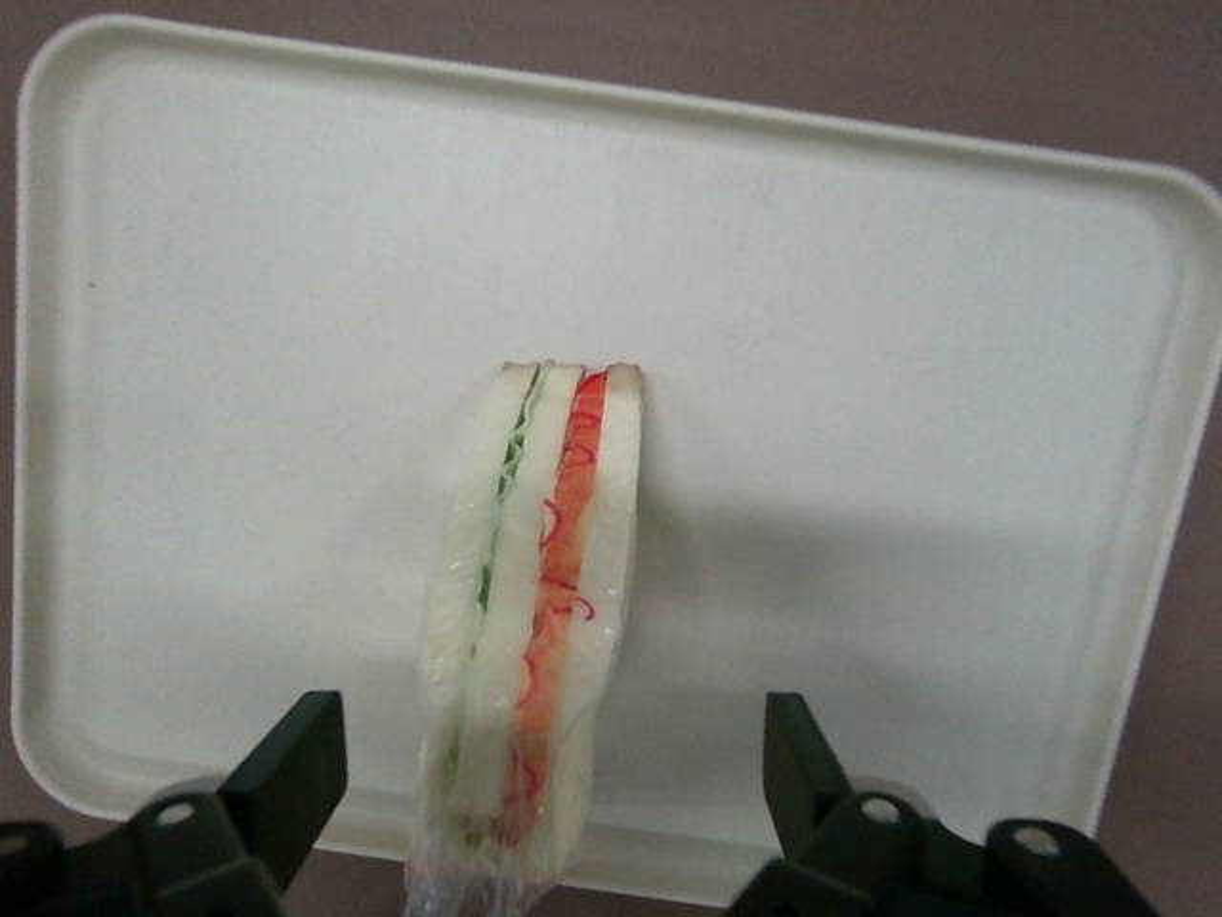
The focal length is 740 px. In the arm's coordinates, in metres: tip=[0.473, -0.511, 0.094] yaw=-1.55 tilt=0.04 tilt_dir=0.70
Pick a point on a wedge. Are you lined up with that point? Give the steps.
Wedge: pixel (526, 629)
Where the gripper would land: (568, 671)
Error right in the image ≈ -0.010 m
Error up in the image ≈ 0.009 m
Image right, in the arm's axes = (cos(yaw), sin(yaw)) = (cos(-1.55), sin(-1.55)) = (0.021, -1.000)
Image up, in the arm's axes = (-sin(yaw), cos(yaw)) = (1.000, 0.021)
Move = error right × image right + error up × image up = -0.010 × (0.021, -1.000) + 0.009 × (1.000, 0.021) = (0.009, 0.010) m
Goal = tip + move = (0.473, -0.511) + (0.009, 0.010) = (0.482, -0.501) m
Distance to move = √(0.009² + 0.010²) = 0.013 m
Lined up (within 0.02 m)? 0.013 < 0.02, so yes
